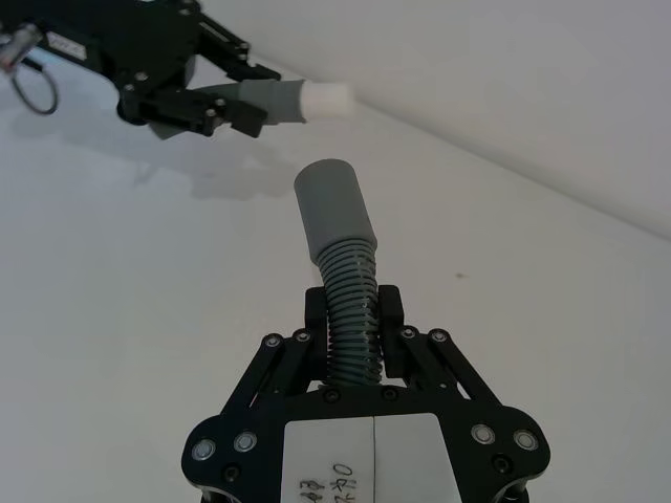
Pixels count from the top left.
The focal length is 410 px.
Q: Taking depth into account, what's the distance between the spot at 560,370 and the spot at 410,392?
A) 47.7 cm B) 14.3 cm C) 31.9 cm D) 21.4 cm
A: D
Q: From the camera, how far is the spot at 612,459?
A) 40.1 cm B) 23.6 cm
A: B
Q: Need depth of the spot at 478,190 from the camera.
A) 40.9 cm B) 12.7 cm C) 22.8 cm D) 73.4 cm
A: A
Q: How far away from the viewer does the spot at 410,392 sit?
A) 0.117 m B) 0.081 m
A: A
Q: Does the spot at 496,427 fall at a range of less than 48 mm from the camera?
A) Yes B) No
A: B
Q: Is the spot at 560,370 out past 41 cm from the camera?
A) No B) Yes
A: A
